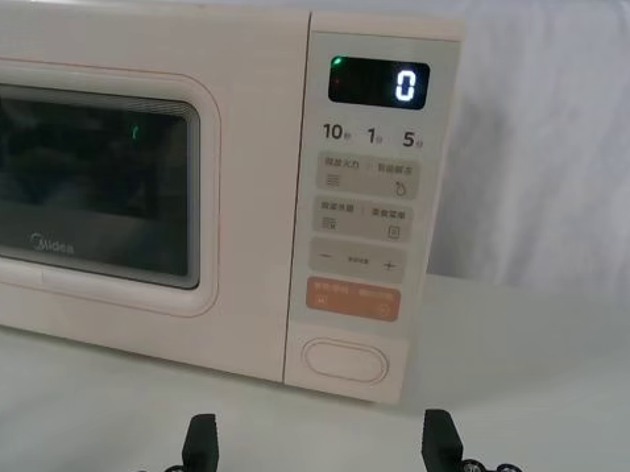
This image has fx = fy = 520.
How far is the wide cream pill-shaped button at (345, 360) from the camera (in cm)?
34.3
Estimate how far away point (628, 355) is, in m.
0.464
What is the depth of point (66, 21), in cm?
30.2
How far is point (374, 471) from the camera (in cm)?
31.6
